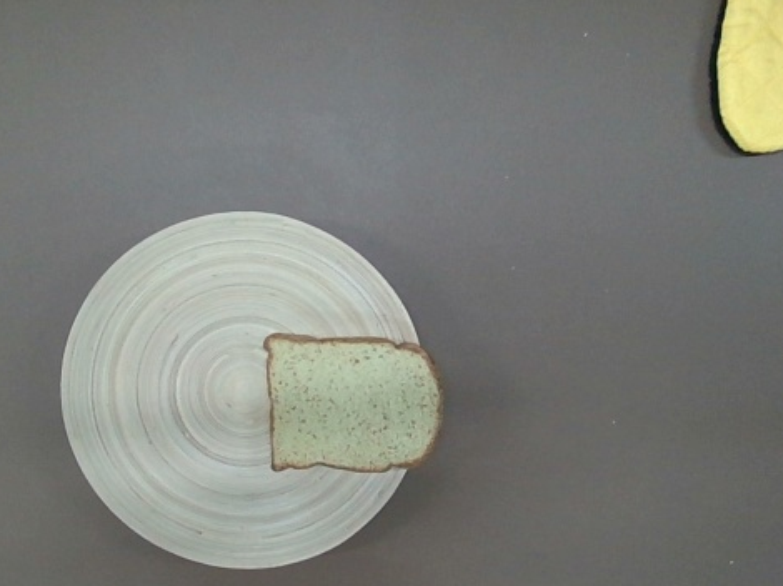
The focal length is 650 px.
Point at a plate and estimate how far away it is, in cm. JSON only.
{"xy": [162, 368], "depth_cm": 55.2}
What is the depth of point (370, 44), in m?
0.522
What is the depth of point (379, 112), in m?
0.531
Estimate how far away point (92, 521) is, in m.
0.587
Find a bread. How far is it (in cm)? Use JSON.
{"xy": [355, 400], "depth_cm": 52.2}
